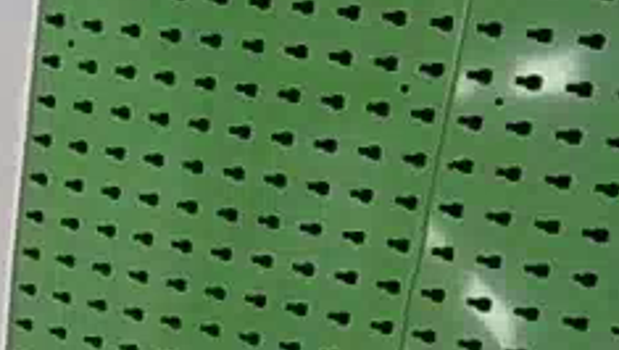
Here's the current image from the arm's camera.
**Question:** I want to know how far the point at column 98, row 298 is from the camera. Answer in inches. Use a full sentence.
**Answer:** Along the camera's viewing axis, the point at column 98, row 298 is 27.5 inches out.

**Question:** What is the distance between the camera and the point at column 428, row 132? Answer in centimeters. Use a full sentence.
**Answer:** From the lens, the point at column 428, row 132 is about 65.9 centimeters away.

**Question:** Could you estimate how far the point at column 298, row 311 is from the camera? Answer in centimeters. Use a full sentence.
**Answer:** In camera coordinates, the point at column 298, row 311 has a depth of 69.3 centimeters.

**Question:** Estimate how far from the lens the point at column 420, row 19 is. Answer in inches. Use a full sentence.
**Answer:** The point at column 420, row 19 appears at a camera distance of 25.4 inches.

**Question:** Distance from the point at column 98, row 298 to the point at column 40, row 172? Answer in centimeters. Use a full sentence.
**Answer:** The 3D distance between the point at column 40, row 172 and the point at column 98, row 298 comes to 17.9 centimeters.

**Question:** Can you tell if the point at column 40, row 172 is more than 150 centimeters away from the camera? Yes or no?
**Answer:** no

